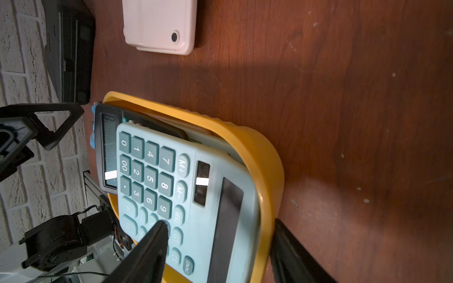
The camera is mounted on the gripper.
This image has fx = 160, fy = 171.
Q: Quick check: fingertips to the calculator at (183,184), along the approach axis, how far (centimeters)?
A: 3.1cm
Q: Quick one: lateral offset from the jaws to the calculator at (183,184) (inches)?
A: left: 1.1in
